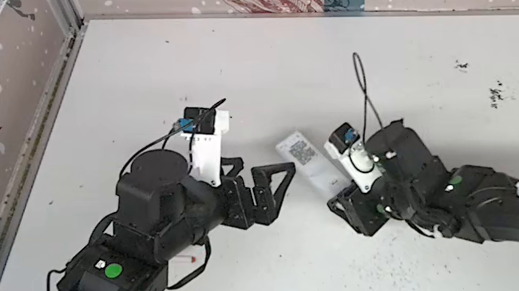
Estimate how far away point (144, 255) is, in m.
0.59
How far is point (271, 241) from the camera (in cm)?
92.7
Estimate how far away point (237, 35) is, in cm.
125.2
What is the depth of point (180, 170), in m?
0.59
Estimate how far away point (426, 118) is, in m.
1.07
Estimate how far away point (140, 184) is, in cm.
56.8
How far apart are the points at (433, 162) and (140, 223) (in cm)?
34.6
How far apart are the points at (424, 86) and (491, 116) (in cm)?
14.0
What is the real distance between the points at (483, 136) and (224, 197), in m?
0.56
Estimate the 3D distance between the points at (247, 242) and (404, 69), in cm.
45.4
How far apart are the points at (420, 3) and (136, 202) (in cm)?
85.6
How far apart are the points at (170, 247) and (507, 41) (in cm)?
84.9
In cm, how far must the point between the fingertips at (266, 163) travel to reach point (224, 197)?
10.2
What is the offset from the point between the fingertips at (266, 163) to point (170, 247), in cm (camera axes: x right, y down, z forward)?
-8.8, 6.3, -15.4
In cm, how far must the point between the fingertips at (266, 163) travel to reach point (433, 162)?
21.9
